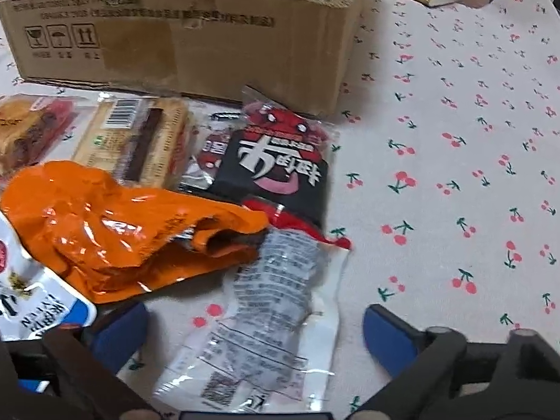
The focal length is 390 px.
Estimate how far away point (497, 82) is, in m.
0.286
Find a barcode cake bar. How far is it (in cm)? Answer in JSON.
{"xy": [138, 137], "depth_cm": 19.5}
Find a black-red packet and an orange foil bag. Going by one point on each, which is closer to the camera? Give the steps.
Black-red packet: pixel (280, 167), depth ≈ 18.1 cm
Orange foil bag: pixel (123, 229), depth ≈ 14.9 cm
Compare the depths: 14.9 < 18.1
Closer to the camera: orange foil bag
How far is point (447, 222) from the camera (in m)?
0.189
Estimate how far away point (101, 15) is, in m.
0.203
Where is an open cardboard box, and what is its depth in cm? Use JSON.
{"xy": [185, 30], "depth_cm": 20.0}
